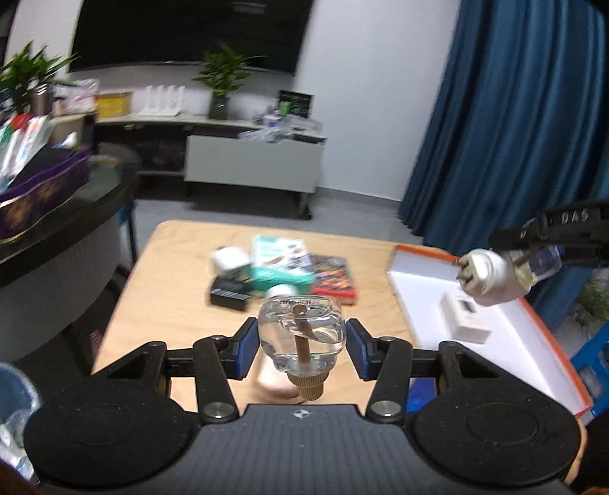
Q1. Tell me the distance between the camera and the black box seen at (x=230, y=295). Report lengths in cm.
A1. 30 centimeters

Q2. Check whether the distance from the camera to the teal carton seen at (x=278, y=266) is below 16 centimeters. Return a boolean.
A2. false

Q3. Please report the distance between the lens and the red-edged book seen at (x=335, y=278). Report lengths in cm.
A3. 37 centimeters

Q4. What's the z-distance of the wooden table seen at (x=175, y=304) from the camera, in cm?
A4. 30 centimeters

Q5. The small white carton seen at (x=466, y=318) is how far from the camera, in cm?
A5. 34 centimeters

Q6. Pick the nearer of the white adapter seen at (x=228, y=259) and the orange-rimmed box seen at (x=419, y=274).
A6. the white adapter

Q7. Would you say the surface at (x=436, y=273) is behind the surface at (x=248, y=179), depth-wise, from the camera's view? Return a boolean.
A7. false

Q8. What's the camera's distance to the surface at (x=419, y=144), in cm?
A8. 168 centimeters

